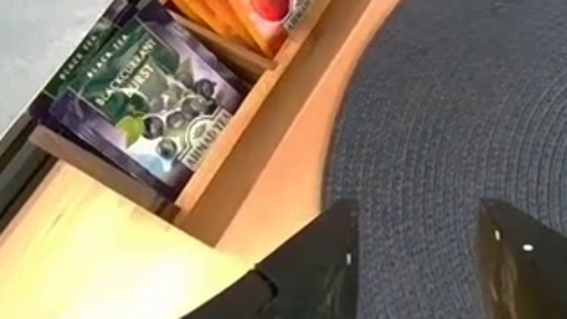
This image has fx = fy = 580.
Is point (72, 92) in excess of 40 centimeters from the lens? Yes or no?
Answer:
no
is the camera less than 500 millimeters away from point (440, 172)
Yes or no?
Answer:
yes
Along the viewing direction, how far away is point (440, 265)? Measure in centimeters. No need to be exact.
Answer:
about 27 centimeters
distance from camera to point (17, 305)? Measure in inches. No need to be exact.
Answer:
about 12 inches
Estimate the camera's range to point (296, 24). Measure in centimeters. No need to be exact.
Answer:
about 27 centimeters
